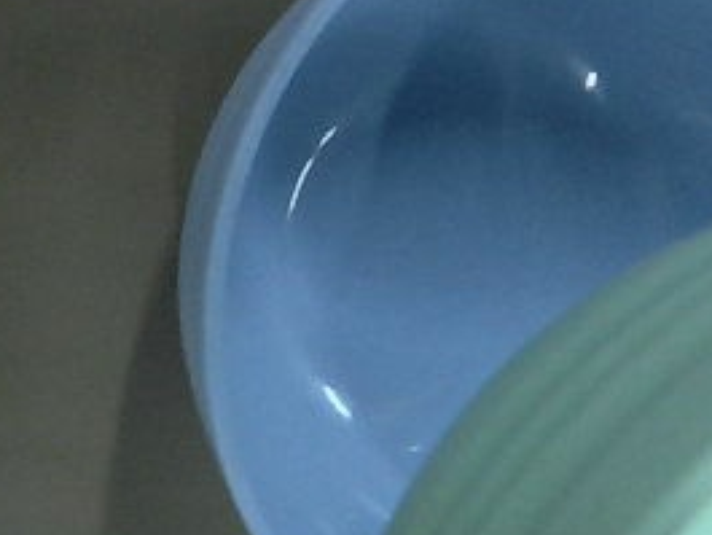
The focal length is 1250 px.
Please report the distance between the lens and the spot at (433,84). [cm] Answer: around 27.3 centimeters
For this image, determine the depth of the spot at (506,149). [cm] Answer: around 28.4 centimeters
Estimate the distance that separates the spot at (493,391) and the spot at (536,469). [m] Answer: around 0.021 meters
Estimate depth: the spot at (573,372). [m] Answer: around 0.130 meters
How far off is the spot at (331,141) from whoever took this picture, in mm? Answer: around 265 millimeters
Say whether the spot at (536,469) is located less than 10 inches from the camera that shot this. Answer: yep
